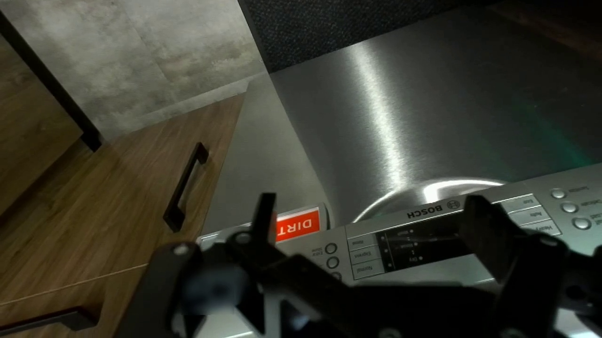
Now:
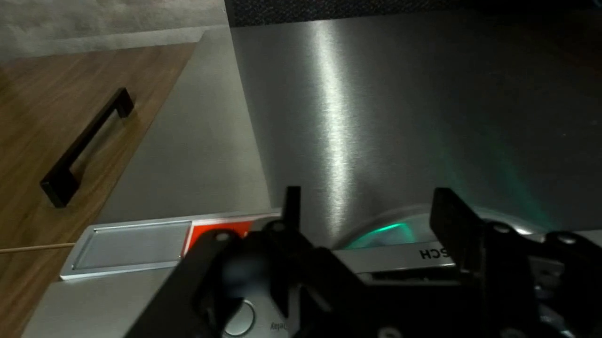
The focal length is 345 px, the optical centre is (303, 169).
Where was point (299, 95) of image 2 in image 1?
[326, 118]
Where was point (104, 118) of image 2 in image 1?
[191, 167]
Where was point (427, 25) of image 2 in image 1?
[433, 29]
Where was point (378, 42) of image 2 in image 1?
[389, 56]
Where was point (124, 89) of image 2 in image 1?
[200, 143]
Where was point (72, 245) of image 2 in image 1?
hidden
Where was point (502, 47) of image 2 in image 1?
[499, 34]
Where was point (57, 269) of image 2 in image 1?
hidden
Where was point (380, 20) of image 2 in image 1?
[391, 34]
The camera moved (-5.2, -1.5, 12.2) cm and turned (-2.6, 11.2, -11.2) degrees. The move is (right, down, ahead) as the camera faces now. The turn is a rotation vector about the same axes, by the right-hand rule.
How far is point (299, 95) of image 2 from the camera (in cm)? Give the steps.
In image 1: (326, 118)
Lens distortion: small
With the camera's turn undone = (326, 118) rotated by (2.6, -11.2, 11.2) degrees = (270, 101)
Disparity in x = 270 − 299 = -29 px
Pixels from centre = 270 − 303 = -33 px
Depth = (focal length × move right − pixels from centre × move ahead) / disparity = (345 × (-5.2) − (-33) × 12.2) / (-29) = (-1794 − (-402.6)) / (-29) = -1391.4 / (-29) = 48.0 cm
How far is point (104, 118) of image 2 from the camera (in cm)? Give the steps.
In image 1: (191, 167)
Lens distortion: small
With the camera's turn undone = (191, 167) rotated by (2.6, -11.2, 11.2) degrees = (115, 120)
Disparity in x = 115 − 104 = 11 px
Pixels from centre = 115 − 303 = -188 px
Depth = (focal length × move right − pixels from centre × move ahead) / disparity = (345 × (-5.2) − (-188) × 12.2) / 11 = (-1794 − (-2293.6)) / 11 = 499.6 / 11 = 45.4 cm
